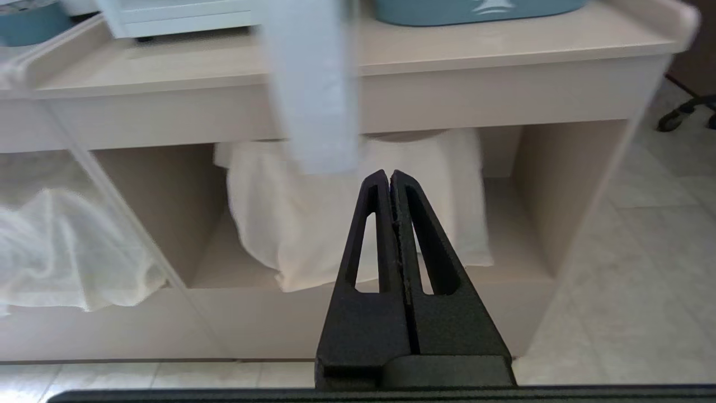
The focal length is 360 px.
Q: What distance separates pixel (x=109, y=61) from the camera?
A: 0.546 m
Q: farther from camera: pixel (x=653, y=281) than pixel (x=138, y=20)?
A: Yes
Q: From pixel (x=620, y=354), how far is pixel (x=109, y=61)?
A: 1.389 m
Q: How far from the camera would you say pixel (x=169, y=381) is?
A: 1.053 m
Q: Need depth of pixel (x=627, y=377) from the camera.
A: 0.989 m
